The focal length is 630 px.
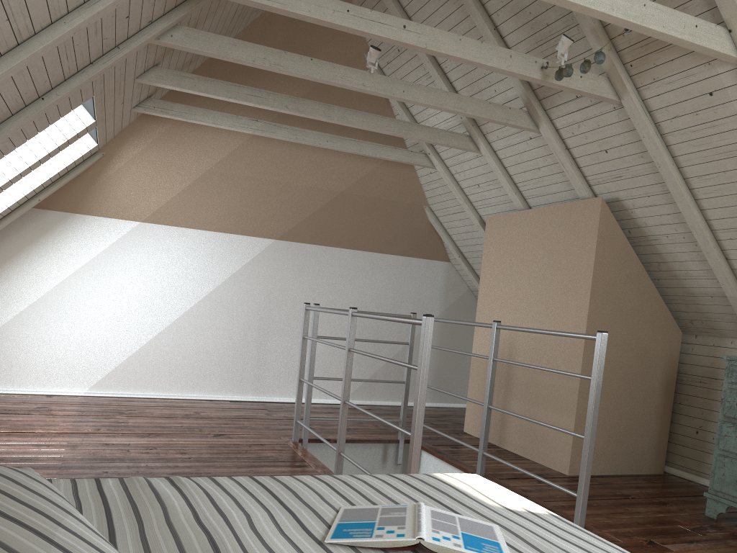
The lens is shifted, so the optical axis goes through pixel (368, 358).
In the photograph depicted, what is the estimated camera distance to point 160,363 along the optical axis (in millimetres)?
4790

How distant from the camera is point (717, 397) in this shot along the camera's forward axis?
3613 millimetres

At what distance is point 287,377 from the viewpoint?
5.17 metres

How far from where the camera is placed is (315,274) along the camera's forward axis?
5167mm

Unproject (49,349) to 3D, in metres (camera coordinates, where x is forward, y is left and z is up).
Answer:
(4.50, 2.27, 0.07)

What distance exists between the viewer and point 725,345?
359 cm

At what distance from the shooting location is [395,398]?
5.56 meters

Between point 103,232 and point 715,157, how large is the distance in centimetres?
386

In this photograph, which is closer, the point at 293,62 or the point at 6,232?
the point at 293,62

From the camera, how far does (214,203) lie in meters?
4.67

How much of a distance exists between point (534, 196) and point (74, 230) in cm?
316

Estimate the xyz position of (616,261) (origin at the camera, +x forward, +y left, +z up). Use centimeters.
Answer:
(350, -137, 54)

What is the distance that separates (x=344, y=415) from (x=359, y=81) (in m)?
1.60

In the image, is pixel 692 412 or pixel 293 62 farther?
pixel 692 412

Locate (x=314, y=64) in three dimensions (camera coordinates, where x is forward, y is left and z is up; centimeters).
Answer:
(296, 25, 138)

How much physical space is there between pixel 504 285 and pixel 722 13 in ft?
6.95

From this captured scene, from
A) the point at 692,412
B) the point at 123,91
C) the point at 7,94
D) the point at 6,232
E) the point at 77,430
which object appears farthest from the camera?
the point at 6,232

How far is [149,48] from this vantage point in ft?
9.59

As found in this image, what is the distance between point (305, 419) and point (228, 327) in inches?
57.7

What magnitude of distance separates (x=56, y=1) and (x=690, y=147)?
2.56 meters

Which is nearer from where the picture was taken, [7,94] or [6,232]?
[7,94]

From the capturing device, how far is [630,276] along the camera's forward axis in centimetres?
355

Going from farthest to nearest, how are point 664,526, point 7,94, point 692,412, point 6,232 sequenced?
point 6,232 → point 692,412 → point 664,526 → point 7,94
